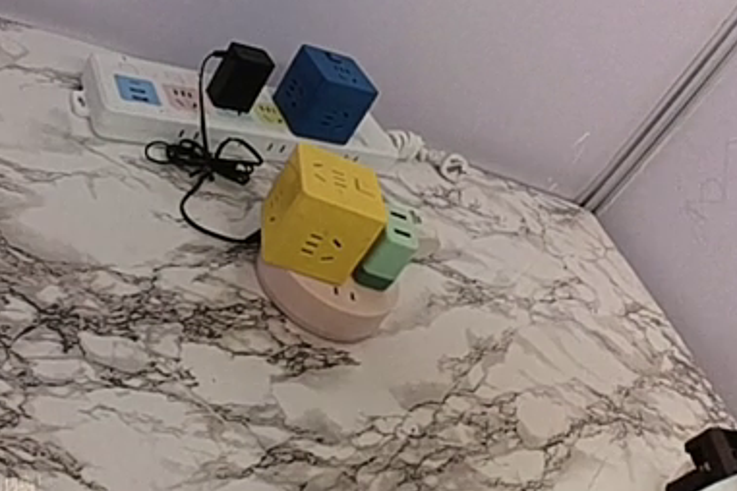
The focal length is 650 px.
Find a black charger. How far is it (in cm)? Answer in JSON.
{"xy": [244, 72], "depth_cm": 50.4}
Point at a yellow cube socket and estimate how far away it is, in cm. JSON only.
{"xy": [325, 213], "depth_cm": 39.0}
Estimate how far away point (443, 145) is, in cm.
81.4
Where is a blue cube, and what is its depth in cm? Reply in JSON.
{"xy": [325, 93], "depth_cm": 53.1}
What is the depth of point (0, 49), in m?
0.458
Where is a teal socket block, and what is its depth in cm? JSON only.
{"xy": [393, 248], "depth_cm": 42.3}
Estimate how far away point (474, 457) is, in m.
0.416
